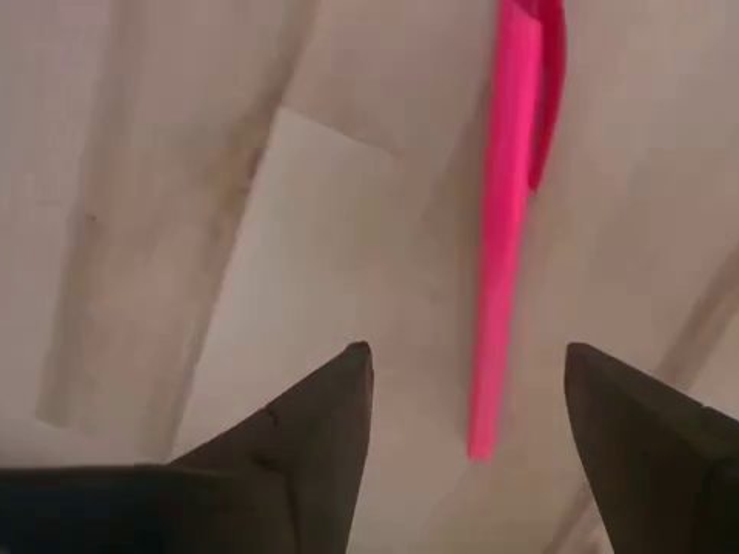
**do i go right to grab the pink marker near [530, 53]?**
Yes.

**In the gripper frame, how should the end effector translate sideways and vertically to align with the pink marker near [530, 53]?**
Right 15mm, up 65mm.

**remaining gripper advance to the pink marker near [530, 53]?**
35mm.

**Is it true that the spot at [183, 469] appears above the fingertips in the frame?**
No.

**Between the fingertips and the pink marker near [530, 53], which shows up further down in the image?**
The fingertips.

